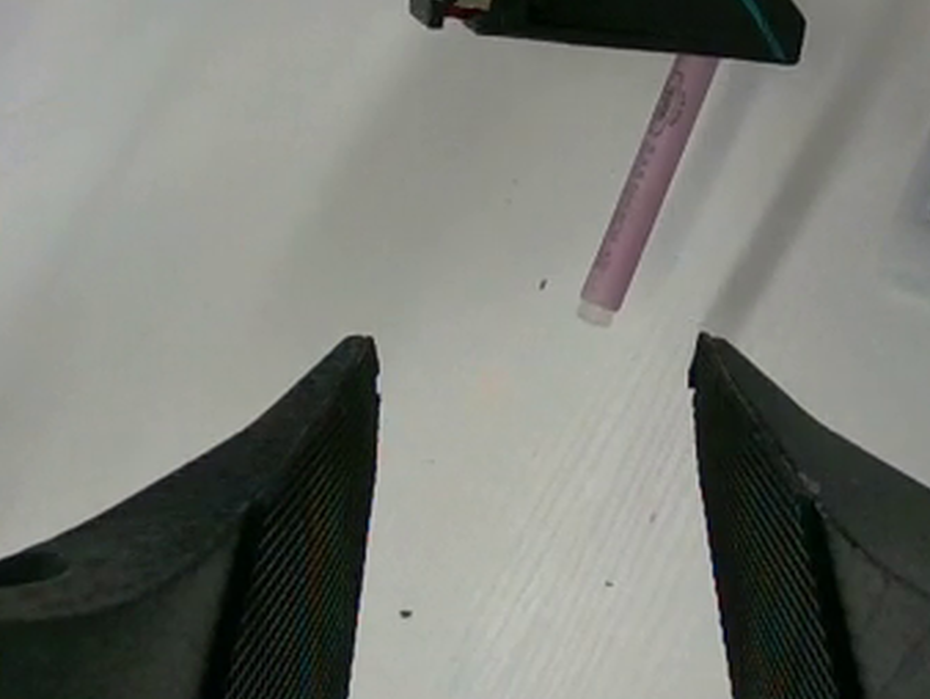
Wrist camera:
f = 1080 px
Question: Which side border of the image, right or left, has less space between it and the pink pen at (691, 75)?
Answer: Right.

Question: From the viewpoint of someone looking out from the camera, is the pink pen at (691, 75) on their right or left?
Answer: Right.

